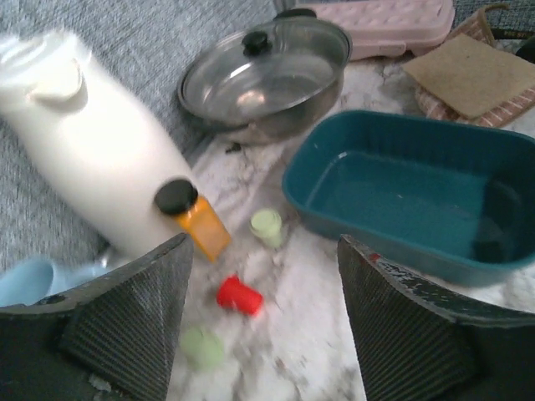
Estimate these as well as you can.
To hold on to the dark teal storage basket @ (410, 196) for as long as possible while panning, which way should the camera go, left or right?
right

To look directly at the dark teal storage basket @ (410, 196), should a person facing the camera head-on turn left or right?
left

